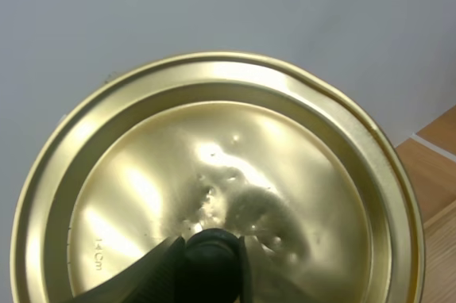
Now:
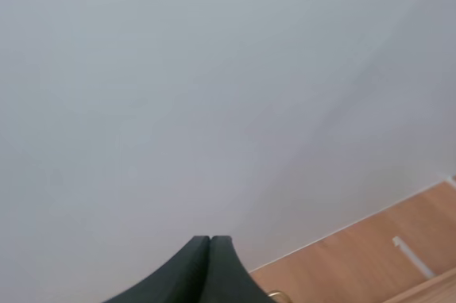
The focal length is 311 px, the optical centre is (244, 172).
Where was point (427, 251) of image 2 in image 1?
hidden
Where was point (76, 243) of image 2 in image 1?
hidden
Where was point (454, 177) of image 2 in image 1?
[418, 133]
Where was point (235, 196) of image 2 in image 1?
hidden
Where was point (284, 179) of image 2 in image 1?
hidden
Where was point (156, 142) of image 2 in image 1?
hidden
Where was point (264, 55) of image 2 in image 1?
[203, 35]
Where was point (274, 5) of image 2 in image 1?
out of view
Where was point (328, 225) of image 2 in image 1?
hidden
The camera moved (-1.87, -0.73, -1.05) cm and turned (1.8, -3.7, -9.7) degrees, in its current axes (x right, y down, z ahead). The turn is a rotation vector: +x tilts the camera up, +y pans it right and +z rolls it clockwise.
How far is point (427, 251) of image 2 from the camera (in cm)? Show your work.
Match in image 1: hidden, so can't triangulate
Estimated depth ≈ 49.7 cm
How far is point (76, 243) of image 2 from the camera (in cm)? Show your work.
Match in image 1: hidden, so can't triangulate
Estimated depth ≈ 38.0 cm
